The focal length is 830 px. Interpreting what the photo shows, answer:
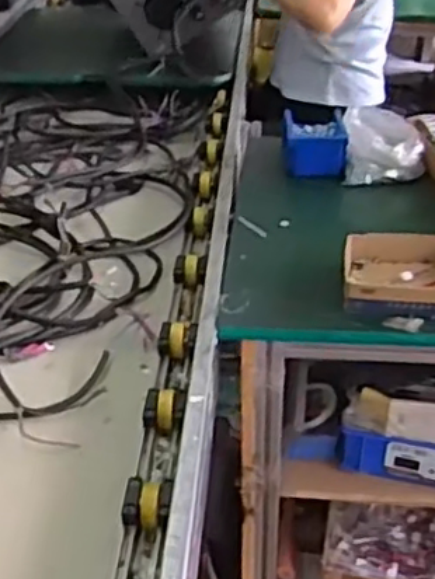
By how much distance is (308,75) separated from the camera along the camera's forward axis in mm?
2113

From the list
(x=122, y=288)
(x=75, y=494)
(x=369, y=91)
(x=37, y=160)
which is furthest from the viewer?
(x=369, y=91)

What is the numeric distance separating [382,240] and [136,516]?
570mm

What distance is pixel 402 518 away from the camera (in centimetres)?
148.2

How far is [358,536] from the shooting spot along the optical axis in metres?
1.45

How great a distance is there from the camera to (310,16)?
1.80 metres

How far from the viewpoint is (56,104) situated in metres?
1.98

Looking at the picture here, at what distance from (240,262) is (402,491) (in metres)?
0.50

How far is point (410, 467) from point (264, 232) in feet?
1.47

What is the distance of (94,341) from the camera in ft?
3.84

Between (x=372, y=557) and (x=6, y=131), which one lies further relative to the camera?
(x=6, y=131)

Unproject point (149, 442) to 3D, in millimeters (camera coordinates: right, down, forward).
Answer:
(-79, 177, 949)

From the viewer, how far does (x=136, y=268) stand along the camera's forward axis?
1338 millimetres

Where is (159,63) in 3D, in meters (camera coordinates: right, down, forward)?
(-0.134, -0.520, 1.967)

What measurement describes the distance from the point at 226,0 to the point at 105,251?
86.6 centimetres

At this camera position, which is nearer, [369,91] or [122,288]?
[122,288]

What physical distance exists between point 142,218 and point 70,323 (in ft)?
1.14

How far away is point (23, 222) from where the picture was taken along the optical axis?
1.50m

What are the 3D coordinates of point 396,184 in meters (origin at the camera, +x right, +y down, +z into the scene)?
(0.314, -0.183, 1.458)

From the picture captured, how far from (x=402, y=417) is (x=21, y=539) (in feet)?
2.13

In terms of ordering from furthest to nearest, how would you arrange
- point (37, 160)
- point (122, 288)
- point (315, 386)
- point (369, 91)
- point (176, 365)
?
point (369, 91), point (37, 160), point (315, 386), point (122, 288), point (176, 365)

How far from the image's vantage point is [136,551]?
2.663 ft

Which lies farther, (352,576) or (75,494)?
(352,576)
